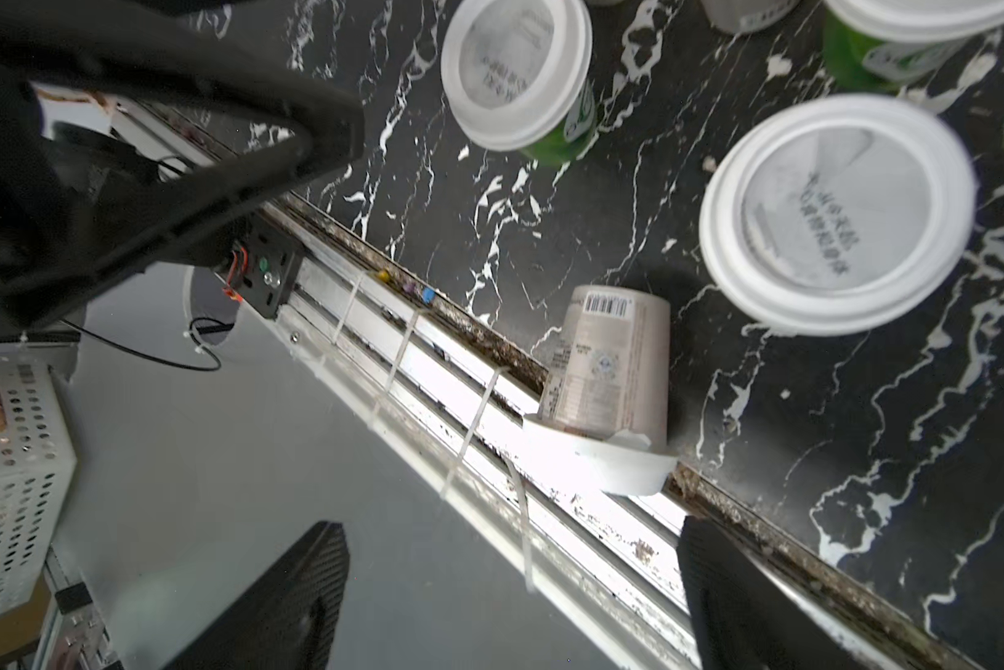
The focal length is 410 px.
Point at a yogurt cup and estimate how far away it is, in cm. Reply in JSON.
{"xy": [516, 55], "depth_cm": 19.2}
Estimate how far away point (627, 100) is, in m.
0.238
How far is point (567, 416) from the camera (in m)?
0.181
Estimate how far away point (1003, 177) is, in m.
0.167
